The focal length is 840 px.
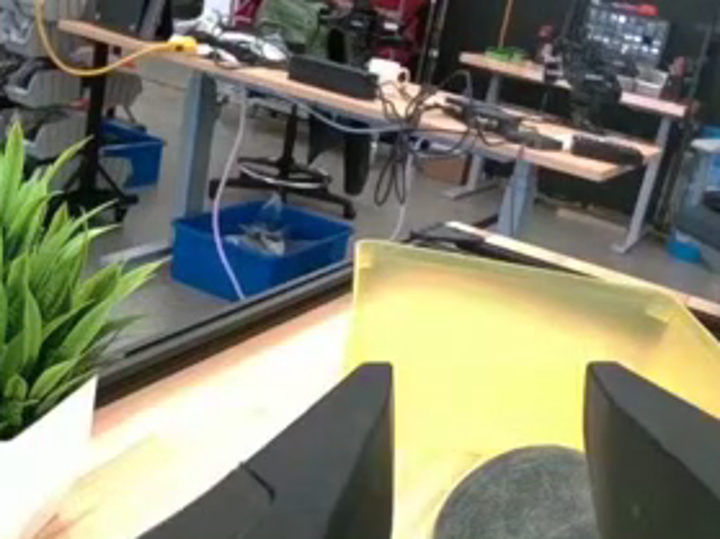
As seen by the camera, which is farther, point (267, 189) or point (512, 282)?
point (267, 189)

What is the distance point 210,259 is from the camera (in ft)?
10.922

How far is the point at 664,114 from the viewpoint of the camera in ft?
12.749

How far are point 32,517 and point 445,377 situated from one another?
26.4 cm

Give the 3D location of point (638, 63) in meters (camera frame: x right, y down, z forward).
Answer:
(1.419, -1.049, 4.143)

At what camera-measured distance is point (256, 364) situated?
0.568m

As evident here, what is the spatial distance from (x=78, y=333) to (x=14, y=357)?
2.5 cm

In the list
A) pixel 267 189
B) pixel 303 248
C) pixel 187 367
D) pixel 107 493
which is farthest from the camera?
pixel 267 189

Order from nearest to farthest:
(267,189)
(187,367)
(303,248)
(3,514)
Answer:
(3,514) < (187,367) < (303,248) < (267,189)

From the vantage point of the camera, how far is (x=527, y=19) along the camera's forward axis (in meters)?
4.418

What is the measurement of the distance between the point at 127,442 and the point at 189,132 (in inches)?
121.85

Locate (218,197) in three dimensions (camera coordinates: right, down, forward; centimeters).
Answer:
(-58.6, -30.3, 354.4)

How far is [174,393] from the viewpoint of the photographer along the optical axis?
51.4cm

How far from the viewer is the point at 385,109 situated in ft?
8.286

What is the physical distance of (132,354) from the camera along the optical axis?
516mm

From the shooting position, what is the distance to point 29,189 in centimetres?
33.8

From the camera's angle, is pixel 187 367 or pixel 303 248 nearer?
pixel 187 367

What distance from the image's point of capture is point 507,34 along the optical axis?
449.1 cm

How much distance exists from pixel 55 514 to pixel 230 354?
204mm

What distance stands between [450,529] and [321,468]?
13.85 inches

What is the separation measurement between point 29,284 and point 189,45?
2.698 meters

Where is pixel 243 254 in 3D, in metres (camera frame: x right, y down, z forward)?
(-0.448, -0.061, 3.315)
